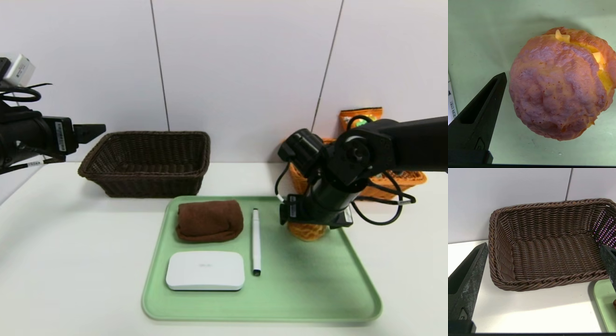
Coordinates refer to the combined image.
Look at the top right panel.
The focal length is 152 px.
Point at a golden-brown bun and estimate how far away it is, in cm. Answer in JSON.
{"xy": [561, 88], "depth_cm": 7.3}
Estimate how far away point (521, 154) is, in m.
0.158
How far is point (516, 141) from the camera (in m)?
0.153
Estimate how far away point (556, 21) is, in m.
0.116
